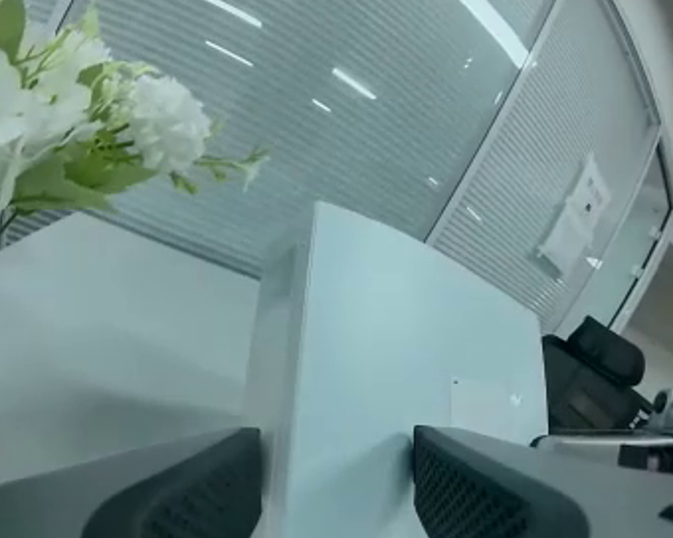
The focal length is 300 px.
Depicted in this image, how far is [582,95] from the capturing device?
0.91m

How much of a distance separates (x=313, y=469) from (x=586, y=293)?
6.741 ft

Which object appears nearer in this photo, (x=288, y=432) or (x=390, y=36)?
(x=288, y=432)

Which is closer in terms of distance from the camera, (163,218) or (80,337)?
(80,337)

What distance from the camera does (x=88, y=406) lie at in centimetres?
23.6

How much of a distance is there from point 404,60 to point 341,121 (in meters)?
0.25

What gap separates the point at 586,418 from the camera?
2.977ft

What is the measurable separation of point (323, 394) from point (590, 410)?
55.33 inches

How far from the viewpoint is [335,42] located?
2.095 ft

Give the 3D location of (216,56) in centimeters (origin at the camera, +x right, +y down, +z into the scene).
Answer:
(-26.9, -48.1, 57.7)

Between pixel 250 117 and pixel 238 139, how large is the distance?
5.8 centimetres

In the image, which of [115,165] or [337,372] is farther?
[115,165]

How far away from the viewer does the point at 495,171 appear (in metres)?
0.92

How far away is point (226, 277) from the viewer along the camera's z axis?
2.260 feet

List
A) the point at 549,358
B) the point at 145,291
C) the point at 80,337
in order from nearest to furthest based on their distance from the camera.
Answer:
the point at 80,337, the point at 145,291, the point at 549,358

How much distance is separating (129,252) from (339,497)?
0.65 meters

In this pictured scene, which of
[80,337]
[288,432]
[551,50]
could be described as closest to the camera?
[288,432]

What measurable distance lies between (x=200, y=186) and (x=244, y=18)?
406mm

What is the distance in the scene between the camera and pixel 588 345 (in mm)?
977

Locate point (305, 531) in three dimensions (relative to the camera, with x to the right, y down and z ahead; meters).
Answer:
(-0.010, 0.083, 0.076)

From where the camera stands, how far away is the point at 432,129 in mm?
798

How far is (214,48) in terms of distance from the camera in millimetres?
568

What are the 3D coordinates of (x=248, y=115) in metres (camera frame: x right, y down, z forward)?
(-0.205, -0.360, 0.651)
